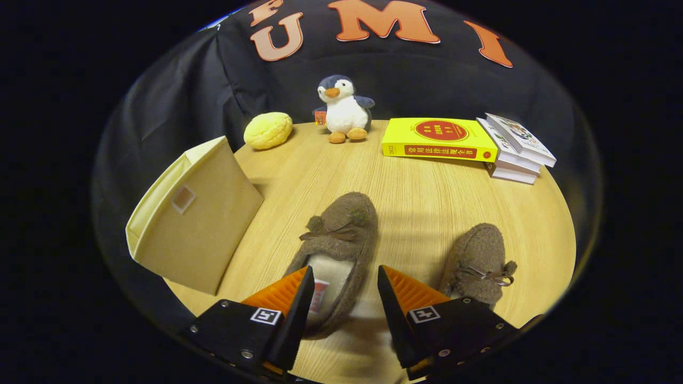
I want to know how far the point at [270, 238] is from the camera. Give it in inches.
approximately 11.0 in
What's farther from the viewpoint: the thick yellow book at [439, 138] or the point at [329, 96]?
the point at [329, 96]
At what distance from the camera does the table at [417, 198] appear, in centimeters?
approximately 29.4 cm
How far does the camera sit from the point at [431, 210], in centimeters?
approximately 26.9 cm
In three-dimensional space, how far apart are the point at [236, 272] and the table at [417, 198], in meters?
approximately 0.354 m
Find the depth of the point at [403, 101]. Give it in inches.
approximately 20.7 in
